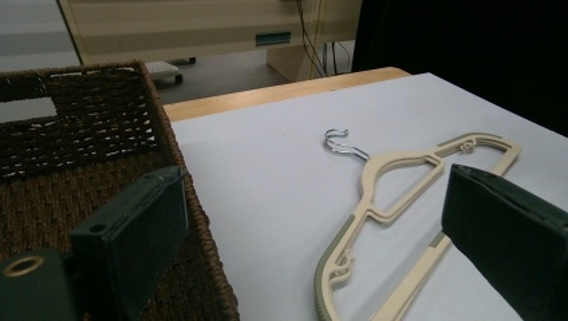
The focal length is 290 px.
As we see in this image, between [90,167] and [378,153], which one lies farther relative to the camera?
[378,153]

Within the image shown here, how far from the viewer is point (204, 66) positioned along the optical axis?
2.120m

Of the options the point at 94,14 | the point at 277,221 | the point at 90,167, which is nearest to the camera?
the point at 277,221

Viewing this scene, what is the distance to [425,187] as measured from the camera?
36.4 cm

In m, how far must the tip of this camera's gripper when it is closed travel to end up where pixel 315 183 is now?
0.249

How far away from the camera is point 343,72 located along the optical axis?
201.6 cm

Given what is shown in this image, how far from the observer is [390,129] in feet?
1.549

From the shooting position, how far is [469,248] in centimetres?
8.4

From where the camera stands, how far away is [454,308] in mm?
248

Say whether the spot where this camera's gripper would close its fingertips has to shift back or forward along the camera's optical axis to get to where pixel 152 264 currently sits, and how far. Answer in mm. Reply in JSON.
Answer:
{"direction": "back", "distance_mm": 40}

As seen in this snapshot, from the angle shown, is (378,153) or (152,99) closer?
(152,99)

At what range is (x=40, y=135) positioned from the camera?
311 mm

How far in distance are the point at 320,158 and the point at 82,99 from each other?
28.9 centimetres

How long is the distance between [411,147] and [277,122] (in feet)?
0.682

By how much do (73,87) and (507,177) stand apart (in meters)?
0.544

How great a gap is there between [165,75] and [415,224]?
1.822 meters

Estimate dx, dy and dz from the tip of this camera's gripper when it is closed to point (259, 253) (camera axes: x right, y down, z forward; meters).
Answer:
(-0.034, 0.081, 0.163)

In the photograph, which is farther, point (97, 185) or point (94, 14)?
point (94, 14)

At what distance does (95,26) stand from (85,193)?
3.871 feet

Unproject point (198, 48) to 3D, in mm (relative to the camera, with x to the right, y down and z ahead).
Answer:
(-420, -550, 1424)

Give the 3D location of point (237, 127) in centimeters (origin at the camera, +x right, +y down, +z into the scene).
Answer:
(-7.1, -5.0, 44.4)

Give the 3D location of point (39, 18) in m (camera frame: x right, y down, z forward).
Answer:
(-0.890, -0.519, 1.050)

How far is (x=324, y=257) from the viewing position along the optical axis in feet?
0.886

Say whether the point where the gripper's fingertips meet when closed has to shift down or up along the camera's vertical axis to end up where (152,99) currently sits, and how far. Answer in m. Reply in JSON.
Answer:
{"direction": "up", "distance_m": 0.063}

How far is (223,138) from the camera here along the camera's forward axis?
0.418 m

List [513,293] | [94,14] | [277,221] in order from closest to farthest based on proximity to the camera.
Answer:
[513,293] → [277,221] → [94,14]

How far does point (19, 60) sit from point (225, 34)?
828 millimetres
